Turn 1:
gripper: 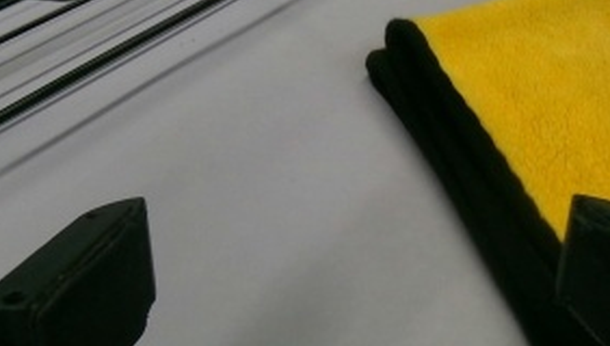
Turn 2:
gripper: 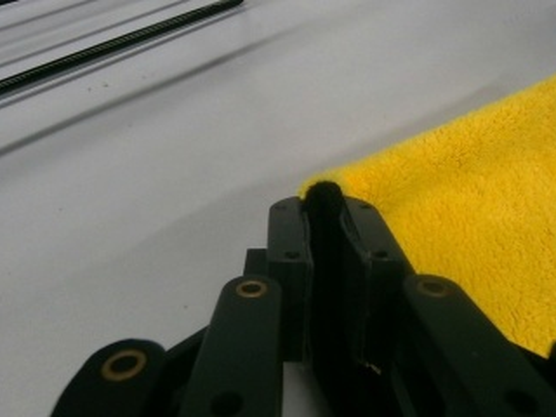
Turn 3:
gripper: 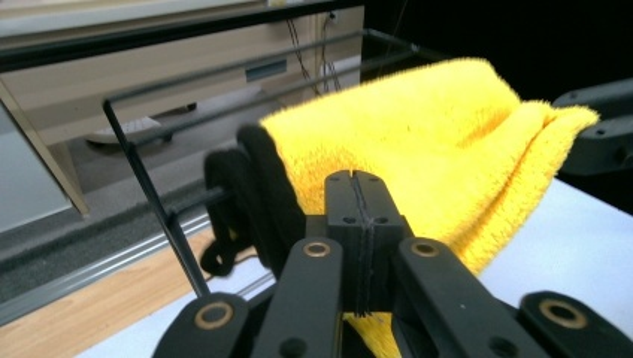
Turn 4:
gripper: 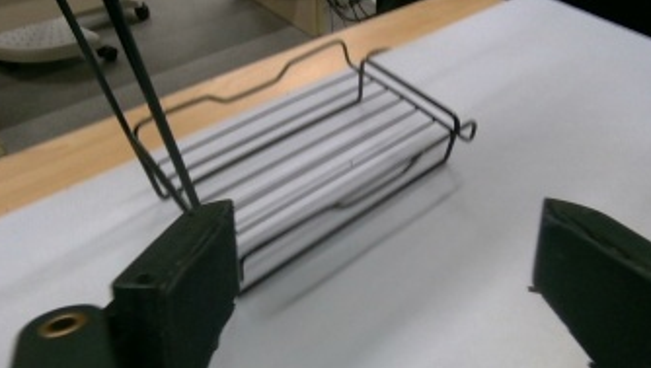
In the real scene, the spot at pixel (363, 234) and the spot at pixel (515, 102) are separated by 22.0 cm, point to point.
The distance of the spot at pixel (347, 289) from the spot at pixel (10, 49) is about 168.5 cm.
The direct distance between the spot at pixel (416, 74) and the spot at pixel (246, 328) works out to 30.6 cm.
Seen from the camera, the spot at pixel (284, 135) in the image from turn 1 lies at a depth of 19.7 cm.
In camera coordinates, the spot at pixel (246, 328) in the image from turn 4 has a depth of 24.6 cm.
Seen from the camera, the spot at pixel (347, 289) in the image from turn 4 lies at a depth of 26.3 cm.
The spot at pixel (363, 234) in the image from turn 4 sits 29.3 cm from the camera.
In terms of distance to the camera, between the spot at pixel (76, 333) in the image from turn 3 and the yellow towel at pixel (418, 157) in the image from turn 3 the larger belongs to the spot at pixel (76, 333) in the image from turn 3.
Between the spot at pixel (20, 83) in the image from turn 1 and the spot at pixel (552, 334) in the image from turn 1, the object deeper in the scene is the spot at pixel (20, 83) in the image from turn 1.
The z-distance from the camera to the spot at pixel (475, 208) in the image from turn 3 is 13.3 cm.
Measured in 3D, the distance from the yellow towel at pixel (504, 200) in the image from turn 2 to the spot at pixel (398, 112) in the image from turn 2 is 6.0 cm.
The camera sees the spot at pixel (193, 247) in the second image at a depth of 12.5 cm.
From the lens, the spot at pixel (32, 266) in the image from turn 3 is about 110.7 cm away.
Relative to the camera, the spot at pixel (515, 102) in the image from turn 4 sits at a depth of 40.0 cm.
